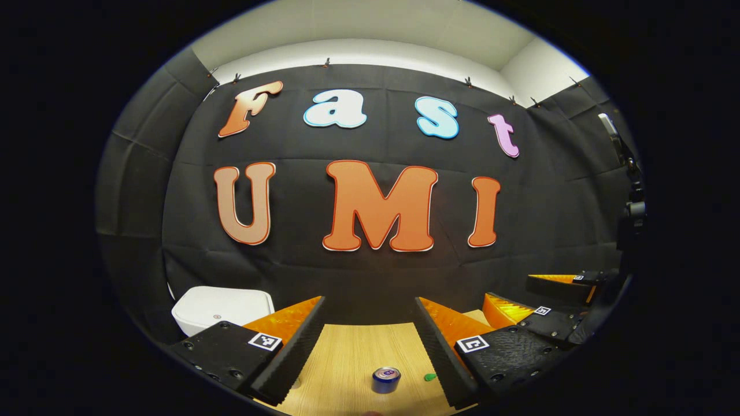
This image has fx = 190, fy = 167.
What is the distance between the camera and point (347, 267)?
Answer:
I'd say 59.2 cm.
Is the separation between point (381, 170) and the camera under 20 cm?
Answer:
no
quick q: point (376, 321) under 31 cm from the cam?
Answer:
no
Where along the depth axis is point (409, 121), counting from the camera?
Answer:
Around 60.8 cm.
